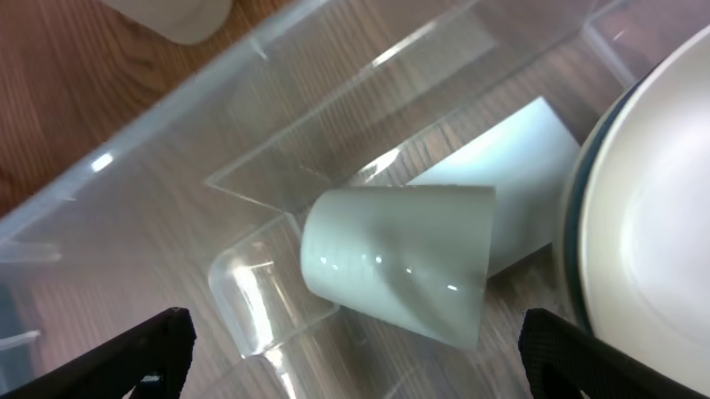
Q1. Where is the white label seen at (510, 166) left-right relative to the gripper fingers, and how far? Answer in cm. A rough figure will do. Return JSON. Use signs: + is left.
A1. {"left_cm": -9}

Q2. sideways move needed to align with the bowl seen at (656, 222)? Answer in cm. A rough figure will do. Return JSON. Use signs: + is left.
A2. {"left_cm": -15}

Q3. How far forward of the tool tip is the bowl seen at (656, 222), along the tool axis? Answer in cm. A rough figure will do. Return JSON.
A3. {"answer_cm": 8}

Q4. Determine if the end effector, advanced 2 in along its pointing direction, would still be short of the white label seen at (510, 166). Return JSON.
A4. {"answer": true}

